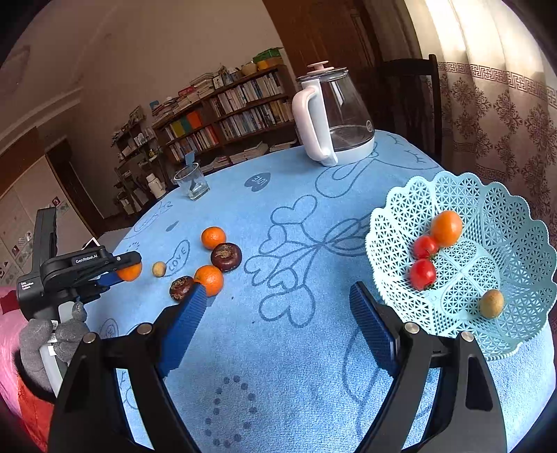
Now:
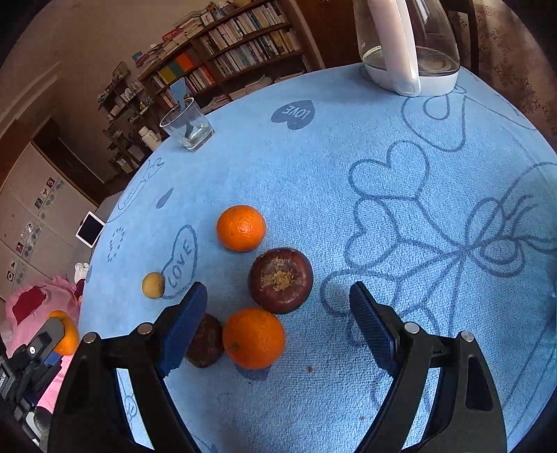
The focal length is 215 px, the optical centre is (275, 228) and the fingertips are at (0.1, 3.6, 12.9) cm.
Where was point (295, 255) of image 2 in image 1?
[233, 244]
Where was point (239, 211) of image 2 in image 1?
[213, 228]
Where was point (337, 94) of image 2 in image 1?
[288, 168]
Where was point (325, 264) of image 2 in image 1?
[249, 253]
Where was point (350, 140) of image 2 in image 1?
[279, 196]
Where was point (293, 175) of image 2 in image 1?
[244, 214]
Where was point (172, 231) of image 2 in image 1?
[175, 243]
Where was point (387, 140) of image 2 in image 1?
[298, 195]
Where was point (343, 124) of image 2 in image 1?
[280, 188]
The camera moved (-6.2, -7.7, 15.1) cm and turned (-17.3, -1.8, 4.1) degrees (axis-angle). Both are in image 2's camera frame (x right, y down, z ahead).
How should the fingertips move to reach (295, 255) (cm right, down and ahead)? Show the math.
Same point in image 1: (233, 244)
Lens distortion: small
Without the rotation = (233, 244) rotated by (17.3, 1.8, -4.1) degrees = (238, 181)
Shift in y = 181 − 255 = -74 px
Pixels from centre = 181 − 228 = -47 px
Depth = (focal length × move down − pixels from centre × move ahead) ÷ shift = (215 × (-7.7) − (-47) × 15.1) ÷ (-74) = (-1655.5 − (-709.7)) ÷ (-74) = -945.8 ÷ (-74) = 12.8 cm
Right of the camera = (x − centre x) × depth ÷ focal length = (295 − 275) × 12.8 ÷ 215 = 1.2 cm
Down from the camera = (y − centre y) × depth ÷ focal length = (255 − 228) × 12.8 ÷ 215 = 1.6 cm
Offset = (right, down, depth) − fingertips = (1.2, 1.6, 12.8) − (0.1, 3.6, 12.9) = (1.1, -2.0, -0.1) cm
Between the fingers? no
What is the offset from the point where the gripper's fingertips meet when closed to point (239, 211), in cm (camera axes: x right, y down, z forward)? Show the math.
Same point in image 1: (213, 228)
Lens distortion: small
Without the rotation = (213, 228) rotated by (17.3, 1.8, -4.1) degrees = (216, 166)
Shift in y = 166 − 211 = -45 px
Pixels from centre = 166 − 228 = -62 px
Depth = (focal length × move down − pixels from centre × move ahead) ÷ shift = (215 × (-7.7) − (-62) × 15.1) ÷ (-45) = (-1655.5 − (-936.2)) ÷ (-45) = -719.3 ÷ (-45) = 16.0 cm
Right of the camera = (x − centre x) × depth ÷ focal length = (239 − 275) × 16.0 ÷ 215 = -2.7 cm
Down from the camera = (y − centre y) × depth ÷ focal length = (211 − 228) × 16.0 ÷ 215 = -1.3 cm
Offset = (right, down, depth) − fingertips = (-2.7, -1.3, 16.0) − (0.1, 3.6, 12.9) = (-2.8, -4.9, 3.1) cm
Between the fingers? no
